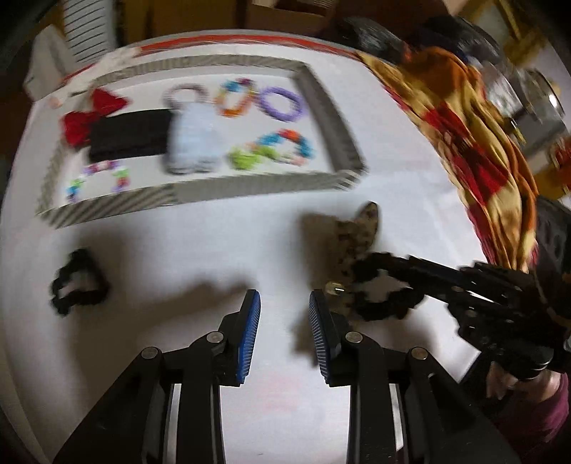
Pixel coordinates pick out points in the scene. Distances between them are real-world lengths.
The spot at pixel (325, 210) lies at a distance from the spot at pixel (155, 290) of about 0.17 metres.
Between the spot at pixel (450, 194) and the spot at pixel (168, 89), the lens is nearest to the spot at pixel (168, 89).
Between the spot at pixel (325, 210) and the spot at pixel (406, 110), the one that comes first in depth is the spot at pixel (325, 210).
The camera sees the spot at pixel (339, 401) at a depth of 0.16 metres.
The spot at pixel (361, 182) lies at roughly 0.25 metres from the camera.
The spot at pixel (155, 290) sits 0.15 metres from the camera.
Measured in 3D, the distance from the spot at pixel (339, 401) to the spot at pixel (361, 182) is 0.24 metres.
